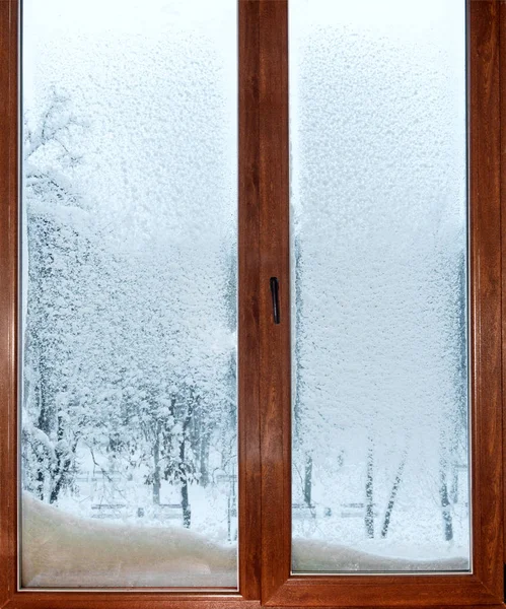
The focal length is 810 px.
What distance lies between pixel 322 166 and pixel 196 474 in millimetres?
827

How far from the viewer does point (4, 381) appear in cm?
199

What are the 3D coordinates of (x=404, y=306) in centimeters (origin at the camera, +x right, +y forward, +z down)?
(38, 201, 0)

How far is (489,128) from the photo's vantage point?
202cm

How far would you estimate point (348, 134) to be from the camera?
2021 mm

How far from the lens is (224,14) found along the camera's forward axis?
2.04 m

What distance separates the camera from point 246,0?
203 centimetres

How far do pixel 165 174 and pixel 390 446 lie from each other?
0.88 m

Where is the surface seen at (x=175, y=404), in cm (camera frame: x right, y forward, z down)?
(-19, 200, 25)

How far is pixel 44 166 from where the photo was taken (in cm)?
202

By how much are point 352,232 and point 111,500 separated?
35.1 inches

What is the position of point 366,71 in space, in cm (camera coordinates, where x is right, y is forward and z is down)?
(29, 203, -58)

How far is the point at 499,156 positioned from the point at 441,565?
40.4 inches

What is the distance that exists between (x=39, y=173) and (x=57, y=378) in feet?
1.69

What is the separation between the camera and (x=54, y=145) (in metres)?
2.02

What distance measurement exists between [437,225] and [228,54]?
679mm

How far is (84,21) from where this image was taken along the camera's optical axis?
2.04 metres

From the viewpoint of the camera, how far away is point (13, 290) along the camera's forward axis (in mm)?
1994
